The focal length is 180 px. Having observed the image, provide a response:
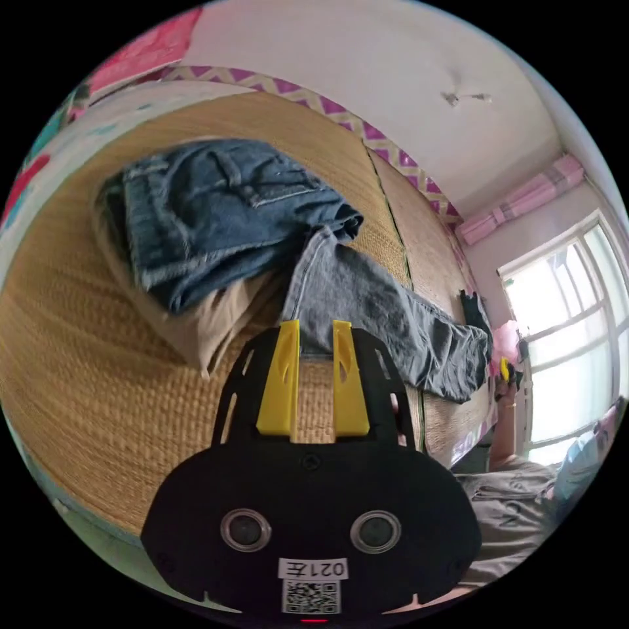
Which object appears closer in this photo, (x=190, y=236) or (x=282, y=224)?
(x=190, y=236)

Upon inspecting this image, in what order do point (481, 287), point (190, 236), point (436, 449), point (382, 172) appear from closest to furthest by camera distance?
point (190, 236) < point (436, 449) < point (382, 172) < point (481, 287)

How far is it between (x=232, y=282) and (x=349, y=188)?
76.6cm

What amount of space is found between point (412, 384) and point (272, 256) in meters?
0.513

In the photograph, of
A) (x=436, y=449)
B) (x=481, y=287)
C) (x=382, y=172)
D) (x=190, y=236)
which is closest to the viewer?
(x=190, y=236)

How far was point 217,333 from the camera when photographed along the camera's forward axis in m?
0.234

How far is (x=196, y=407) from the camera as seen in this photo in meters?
0.242

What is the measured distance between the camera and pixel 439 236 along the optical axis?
1.536 m

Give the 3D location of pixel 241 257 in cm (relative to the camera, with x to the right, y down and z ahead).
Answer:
(-11.4, -9.7, 25.3)

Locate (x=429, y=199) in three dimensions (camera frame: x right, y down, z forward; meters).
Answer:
(1.697, -1.852, 2.120)

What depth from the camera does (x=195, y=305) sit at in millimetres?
212

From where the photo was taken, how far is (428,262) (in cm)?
97.8

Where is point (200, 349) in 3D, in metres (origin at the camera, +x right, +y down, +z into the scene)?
(-0.155, 0.037, 0.214)

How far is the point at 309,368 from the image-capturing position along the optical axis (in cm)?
36.1

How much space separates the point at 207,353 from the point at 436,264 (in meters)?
1.343

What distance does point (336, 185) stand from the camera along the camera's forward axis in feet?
2.143

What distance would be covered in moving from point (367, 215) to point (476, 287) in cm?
244.6

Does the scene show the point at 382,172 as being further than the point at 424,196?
No

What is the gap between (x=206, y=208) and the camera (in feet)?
0.659

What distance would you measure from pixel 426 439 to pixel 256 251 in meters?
0.754

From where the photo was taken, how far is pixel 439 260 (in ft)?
3.843

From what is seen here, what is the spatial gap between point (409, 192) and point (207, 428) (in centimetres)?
236.6

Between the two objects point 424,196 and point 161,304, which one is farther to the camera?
point 424,196
